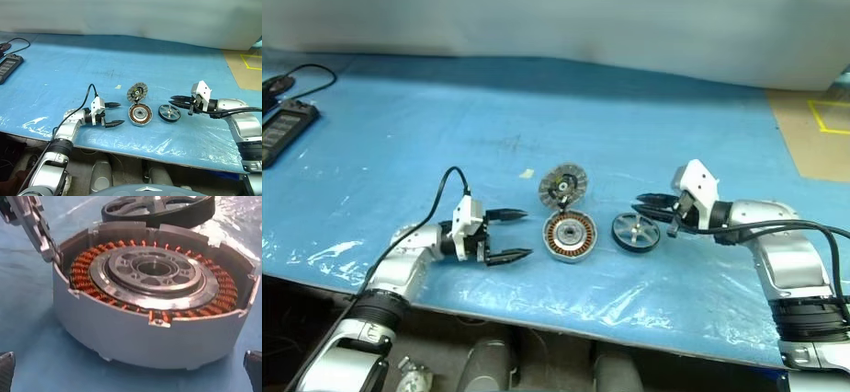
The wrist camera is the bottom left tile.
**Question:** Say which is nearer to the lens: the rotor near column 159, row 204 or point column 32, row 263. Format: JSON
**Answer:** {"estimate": "point column 32, row 263"}

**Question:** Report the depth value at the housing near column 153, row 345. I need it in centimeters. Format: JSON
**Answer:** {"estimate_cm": 12.6}

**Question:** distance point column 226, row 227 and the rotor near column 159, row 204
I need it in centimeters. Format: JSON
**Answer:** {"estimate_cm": 8.2}

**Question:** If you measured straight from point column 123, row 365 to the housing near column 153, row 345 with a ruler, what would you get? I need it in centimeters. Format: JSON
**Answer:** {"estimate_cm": 2.7}

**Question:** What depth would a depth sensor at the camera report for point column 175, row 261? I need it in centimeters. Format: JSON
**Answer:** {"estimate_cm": 16.9}

